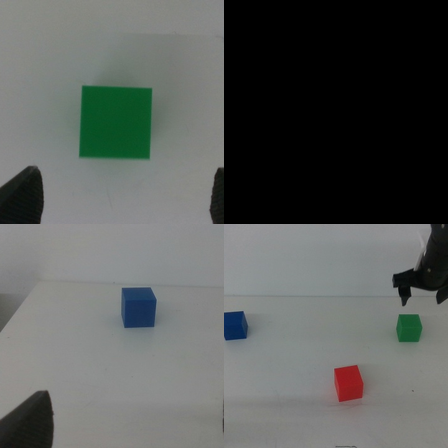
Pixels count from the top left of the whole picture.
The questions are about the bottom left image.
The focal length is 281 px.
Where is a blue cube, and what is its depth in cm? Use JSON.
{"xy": [139, 307], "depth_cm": 45.0}
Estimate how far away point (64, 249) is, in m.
0.593
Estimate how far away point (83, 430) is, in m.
0.296
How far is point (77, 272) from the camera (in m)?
0.620
